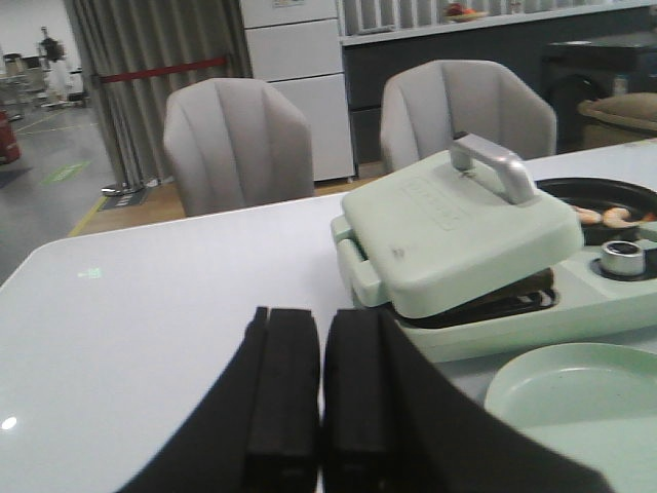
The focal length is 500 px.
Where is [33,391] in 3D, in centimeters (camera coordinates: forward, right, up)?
(48.2, -28.1, -16.0)

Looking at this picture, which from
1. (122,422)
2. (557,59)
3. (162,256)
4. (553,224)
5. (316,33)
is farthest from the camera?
(316,33)

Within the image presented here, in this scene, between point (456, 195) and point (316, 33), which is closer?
point (456, 195)

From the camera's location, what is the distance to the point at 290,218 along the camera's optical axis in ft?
2.79

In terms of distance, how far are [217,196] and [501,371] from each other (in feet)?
4.69

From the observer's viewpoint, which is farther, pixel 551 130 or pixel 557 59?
pixel 557 59

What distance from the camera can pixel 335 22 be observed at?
3129 millimetres

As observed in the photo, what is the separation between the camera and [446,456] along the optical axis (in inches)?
2.51

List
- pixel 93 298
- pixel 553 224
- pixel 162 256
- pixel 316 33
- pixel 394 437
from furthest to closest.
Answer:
1. pixel 316 33
2. pixel 162 256
3. pixel 93 298
4. pixel 553 224
5. pixel 394 437

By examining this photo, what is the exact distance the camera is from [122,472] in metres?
0.38

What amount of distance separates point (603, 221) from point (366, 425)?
561mm

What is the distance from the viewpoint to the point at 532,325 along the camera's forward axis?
0.41 m

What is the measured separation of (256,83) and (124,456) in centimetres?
152.1

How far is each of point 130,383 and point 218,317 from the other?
0.400ft

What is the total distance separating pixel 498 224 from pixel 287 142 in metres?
1.36

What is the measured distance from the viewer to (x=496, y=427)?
0.233 ft

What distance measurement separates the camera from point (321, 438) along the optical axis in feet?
0.27

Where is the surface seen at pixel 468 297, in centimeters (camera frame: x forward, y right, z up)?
(40.0, 11.0, -5.8)

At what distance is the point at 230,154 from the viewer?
1743 mm

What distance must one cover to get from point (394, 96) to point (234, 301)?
945 mm

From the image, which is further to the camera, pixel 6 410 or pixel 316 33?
pixel 316 33

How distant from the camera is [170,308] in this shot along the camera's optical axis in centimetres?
60.7

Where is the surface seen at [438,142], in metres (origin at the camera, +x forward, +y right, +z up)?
(1.434, 0.311, 0.232)
